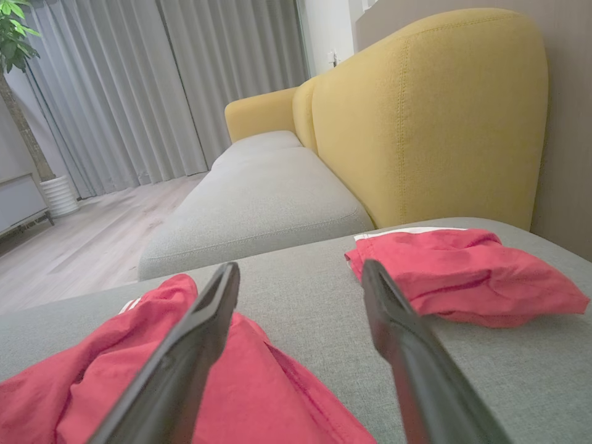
distance from camera to the red cloth at <86, 382>:
21.7 cm
distance from camera to the surface at <226, 378>:
21.5 cm
distance from camera to the surface at <341, 54>:
201.3 cm
